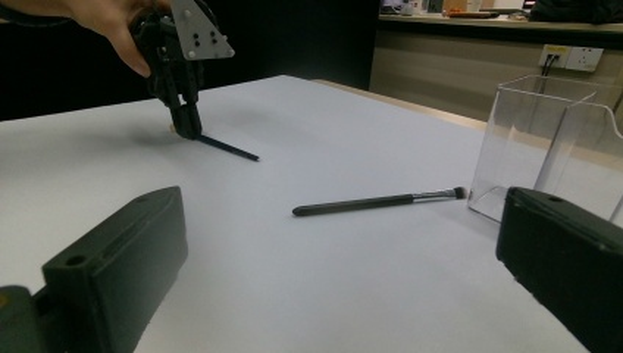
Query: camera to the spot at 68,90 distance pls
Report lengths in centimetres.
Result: approximately 71.1 centimetres
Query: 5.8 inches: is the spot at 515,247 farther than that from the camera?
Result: no
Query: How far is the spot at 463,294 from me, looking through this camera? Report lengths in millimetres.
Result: approximately 185 millimetres
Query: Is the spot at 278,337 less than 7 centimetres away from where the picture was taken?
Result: no
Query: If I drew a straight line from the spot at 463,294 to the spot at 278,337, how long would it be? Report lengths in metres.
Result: approximately 0.108 metres
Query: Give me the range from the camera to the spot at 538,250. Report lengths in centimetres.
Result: approximately 7.6 centimetres
